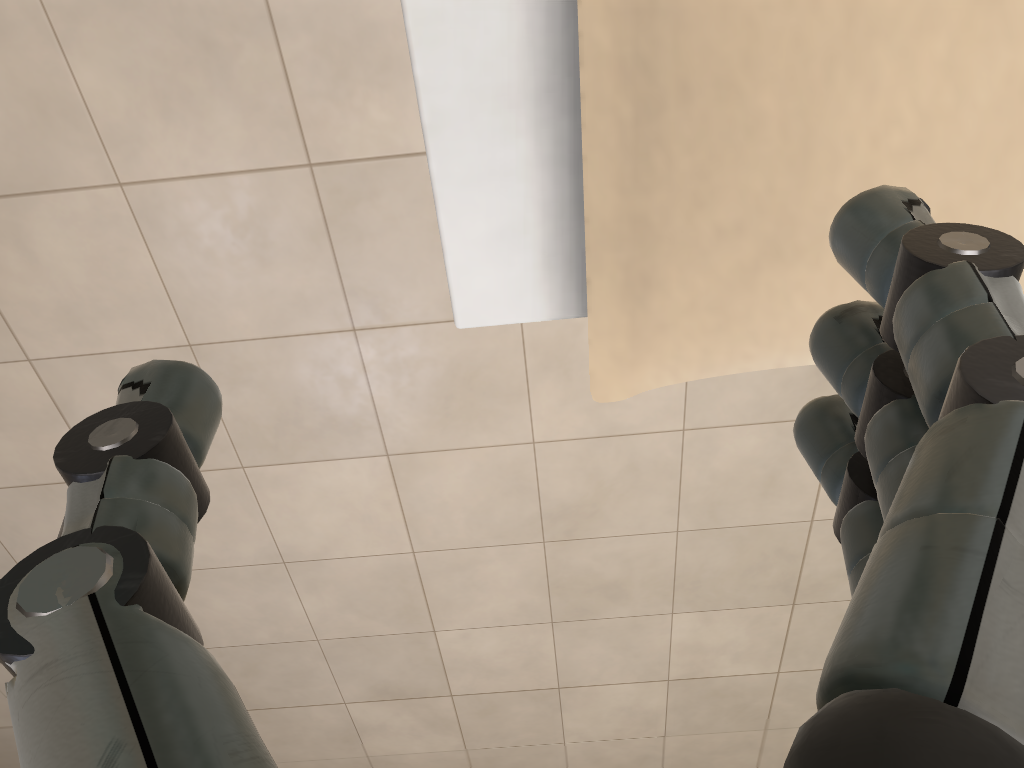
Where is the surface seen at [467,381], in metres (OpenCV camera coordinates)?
(-0.084, -0.005, 1.346)

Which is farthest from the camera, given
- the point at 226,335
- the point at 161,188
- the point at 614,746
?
the point at 614,746

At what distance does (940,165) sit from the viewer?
0.644 feet

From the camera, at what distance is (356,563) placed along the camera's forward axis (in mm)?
1646

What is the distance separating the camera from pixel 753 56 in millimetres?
179

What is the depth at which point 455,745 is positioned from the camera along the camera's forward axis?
2.141 m

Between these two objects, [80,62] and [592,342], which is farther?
[80,62]

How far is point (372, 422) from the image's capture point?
4.593ft

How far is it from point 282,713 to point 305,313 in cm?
133.6

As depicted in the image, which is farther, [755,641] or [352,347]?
[755,641]

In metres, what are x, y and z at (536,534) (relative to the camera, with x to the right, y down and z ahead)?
(0.055, 0.338, 1.599)

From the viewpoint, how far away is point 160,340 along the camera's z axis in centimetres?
127.9

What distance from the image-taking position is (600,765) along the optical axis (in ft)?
7.318

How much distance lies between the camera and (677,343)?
236mm

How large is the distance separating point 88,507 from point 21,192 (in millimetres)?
1283

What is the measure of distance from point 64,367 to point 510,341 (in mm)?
821

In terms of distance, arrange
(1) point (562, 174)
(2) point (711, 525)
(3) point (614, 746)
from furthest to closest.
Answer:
(3) point (614, 746) > (2) point (711, 525) > (1) point (562, 174)

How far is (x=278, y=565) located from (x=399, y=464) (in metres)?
0.436

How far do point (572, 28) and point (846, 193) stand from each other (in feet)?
0.296

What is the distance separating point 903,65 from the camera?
0.591 feet

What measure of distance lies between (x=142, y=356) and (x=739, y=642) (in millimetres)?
1562

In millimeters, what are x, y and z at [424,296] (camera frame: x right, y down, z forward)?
(-152, -152, 1237)
